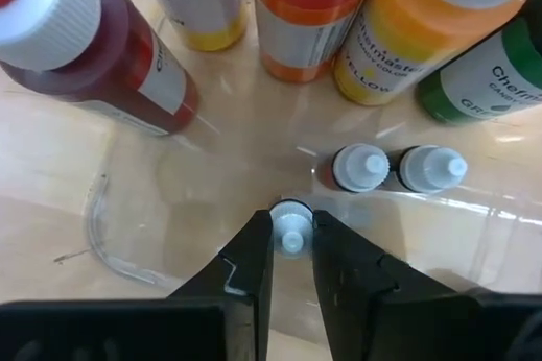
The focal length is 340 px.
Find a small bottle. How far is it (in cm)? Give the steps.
Location: (428, 167)
Edges: (422, 193), (425, 146)
Span in pixels = √((425 − 422)² + (193 − 146)²) = 47 px
Actual span ≈ 1.7 cm
Depth = focal length × actual span ÷ span in pixels = 340 × 1.7 ÷ 47 = 12.3 cm
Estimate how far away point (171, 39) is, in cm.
16.4
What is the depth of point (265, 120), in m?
0.16
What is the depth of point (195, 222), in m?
0.16
